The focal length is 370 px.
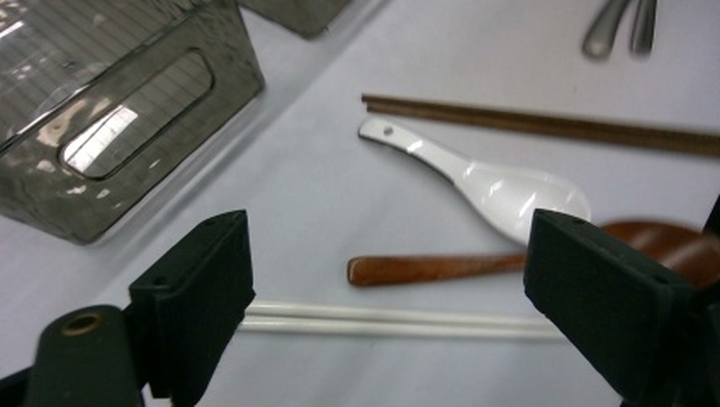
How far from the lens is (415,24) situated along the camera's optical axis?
0.266 meters

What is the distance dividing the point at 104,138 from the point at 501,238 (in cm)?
20.7

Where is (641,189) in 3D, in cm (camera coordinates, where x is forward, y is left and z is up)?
(20.9, -16.1, 0.9)

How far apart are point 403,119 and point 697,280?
17.1cm

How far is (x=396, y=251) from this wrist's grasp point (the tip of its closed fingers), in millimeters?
90

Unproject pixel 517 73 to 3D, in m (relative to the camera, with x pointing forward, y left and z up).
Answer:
(0.245, -0.105, 0.087)

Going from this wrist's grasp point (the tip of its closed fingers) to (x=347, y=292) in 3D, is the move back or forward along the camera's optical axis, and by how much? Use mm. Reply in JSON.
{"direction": "forward", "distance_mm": 80}

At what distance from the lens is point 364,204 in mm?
212

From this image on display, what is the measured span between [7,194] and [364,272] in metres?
0.161

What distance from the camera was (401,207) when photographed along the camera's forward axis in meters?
0.211

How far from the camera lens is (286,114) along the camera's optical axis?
0.239 m

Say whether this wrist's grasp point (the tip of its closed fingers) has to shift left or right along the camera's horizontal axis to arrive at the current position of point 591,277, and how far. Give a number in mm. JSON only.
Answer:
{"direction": "right", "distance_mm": 38}

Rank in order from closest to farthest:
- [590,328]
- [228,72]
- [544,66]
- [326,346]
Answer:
1. [590,328]
2. [326,346]
3. [228,72]
4. [544,66]

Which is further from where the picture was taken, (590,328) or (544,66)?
(544,66)

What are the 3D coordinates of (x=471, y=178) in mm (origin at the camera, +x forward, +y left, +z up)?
(205, -62, 14)

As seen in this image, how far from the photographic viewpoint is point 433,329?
0.605 ft

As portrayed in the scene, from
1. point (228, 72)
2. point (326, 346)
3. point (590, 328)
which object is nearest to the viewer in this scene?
point (590, 328)

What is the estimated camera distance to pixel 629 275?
6.6 centimetres

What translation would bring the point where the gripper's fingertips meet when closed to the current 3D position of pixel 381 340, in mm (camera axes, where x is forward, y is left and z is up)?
(70, -1, -60)

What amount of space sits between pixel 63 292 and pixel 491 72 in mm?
288

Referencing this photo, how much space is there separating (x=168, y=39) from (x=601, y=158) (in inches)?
9.55

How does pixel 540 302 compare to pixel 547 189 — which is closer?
pixel 540 302

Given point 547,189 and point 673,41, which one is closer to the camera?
point 547,189

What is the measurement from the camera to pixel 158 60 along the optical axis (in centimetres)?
17.2

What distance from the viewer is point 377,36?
0.862ft

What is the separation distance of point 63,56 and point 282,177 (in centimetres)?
19.6

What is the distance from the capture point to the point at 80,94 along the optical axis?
0.154 metres
